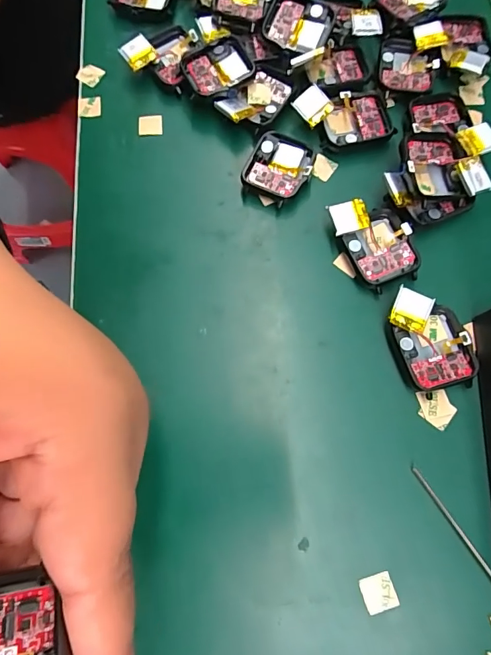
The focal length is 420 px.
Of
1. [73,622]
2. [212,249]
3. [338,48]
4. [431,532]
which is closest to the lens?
[73,622]

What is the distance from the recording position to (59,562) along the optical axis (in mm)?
102

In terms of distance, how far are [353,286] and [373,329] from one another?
28 mm

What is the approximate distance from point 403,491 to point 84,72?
1.087 feet

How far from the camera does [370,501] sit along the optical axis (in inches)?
8.23

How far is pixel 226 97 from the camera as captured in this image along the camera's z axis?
0.870ft

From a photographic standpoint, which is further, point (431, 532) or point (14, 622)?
point (431, 532)

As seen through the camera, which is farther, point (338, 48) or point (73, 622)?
point (338, 48)

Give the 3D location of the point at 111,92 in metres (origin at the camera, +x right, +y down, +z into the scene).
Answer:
(-0.093, -0.163, 0.289)

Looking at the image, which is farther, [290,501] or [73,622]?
[290,501]

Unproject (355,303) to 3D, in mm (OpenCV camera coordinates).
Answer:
(63, -14, 240)

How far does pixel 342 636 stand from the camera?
0.641ft

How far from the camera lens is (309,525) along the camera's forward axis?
0.208m

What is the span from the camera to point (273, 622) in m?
0.196

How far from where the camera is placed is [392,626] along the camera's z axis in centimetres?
19.6

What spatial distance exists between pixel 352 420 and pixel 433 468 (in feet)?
0.151

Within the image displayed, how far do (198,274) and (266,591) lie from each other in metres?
0.169

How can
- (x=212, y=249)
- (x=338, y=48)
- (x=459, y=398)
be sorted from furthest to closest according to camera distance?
(x=338, y=48) > (x=212, y=249) > (x=459, y=398)

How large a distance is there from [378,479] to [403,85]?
0.246 m

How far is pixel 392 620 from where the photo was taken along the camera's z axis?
0.196 metres

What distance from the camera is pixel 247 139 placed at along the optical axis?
0.271 metres

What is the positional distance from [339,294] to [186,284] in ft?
0.295

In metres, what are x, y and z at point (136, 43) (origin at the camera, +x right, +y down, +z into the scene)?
(-0.072, -0.187, 0.275)
